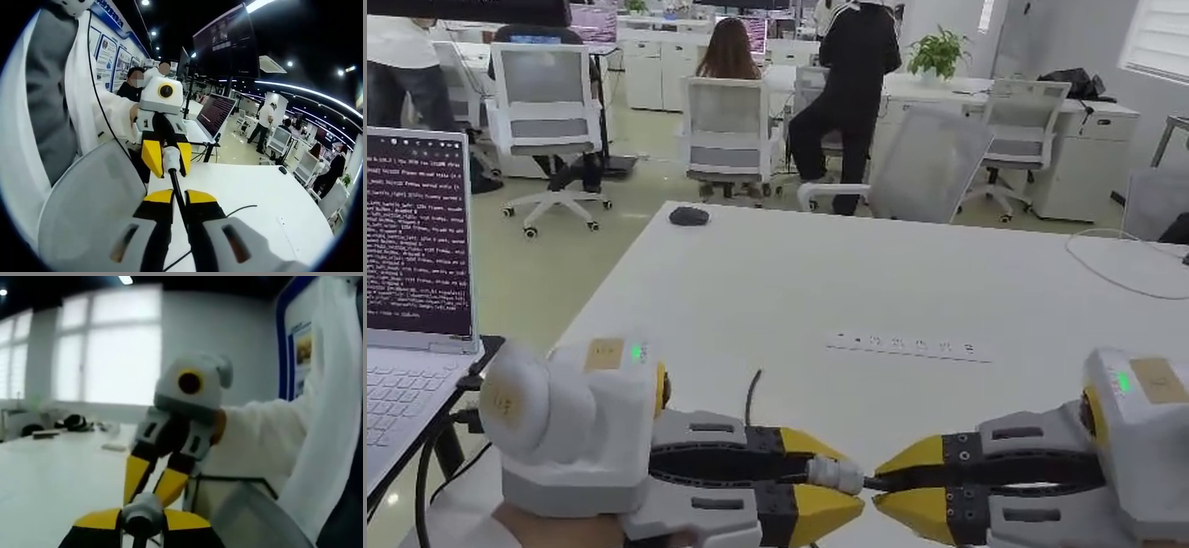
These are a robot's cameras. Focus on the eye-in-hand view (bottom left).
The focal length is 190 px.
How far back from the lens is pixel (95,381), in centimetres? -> The depth is 247.1 centimetres.
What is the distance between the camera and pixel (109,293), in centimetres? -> 235.8 centimetres from the camera.
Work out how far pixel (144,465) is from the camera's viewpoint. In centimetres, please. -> It's about 16.5 centimetres away.
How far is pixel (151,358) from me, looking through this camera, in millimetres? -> Looks like 2459 millimetres.
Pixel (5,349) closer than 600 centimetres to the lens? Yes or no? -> Yes
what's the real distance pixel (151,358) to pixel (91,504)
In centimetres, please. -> It comes to 218.6 centimetres.
